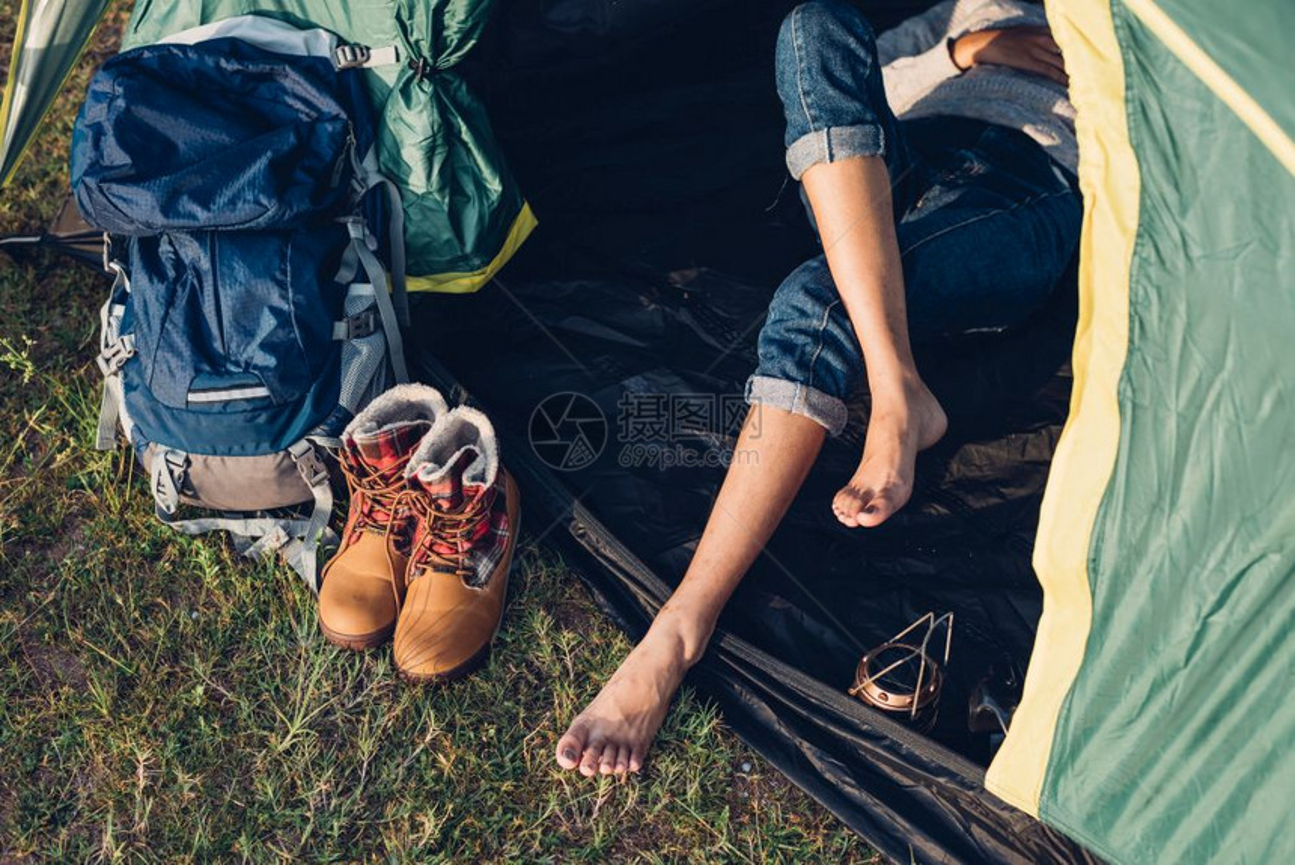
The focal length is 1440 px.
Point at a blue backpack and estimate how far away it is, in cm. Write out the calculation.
Position in the image: (243, 275)
Edges: (225, 21), (256, 555)
Size in pixels = sqrt((256 - 225)^2 + (555 - 21)^2) = 535 px
Real size ≈ 61.8 cm
Distance = focal length * real size / size in pixels = 1440 * 61.8 / 535 = 166.3 cm
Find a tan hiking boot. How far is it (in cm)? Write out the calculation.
Position in the image: (455, 549)
Edges: (443, 678), (470, 410)
Size in pixels = sqrt((470 - 443)^2 + (678 - 410)^2) = 269 px
Real size ≈ 31.1 cm
Distance = focal length * real size / size in pixels = 1440 * 31.1 / 269 = 166.5 cm
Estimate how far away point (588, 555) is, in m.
1.737
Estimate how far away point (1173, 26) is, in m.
1.349
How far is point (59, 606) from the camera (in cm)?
174.5
